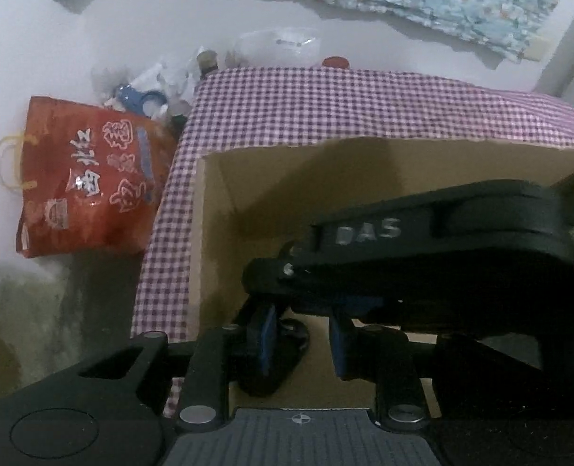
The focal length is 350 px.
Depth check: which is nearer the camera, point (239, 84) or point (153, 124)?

Point (239, 84).

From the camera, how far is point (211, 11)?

67.4 centimeters.

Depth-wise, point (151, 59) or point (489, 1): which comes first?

Point (489, 1).

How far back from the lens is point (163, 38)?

73.4 centimeters.

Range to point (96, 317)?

68.9 centimeters.

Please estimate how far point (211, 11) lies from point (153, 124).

29.0 centimeters.

